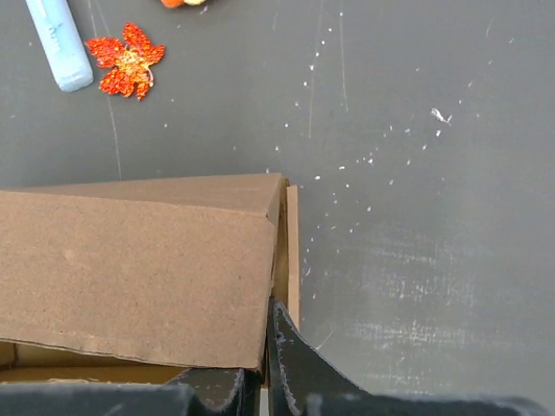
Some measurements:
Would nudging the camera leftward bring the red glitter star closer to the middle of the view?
Yes
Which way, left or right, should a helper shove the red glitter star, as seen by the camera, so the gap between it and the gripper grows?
Left
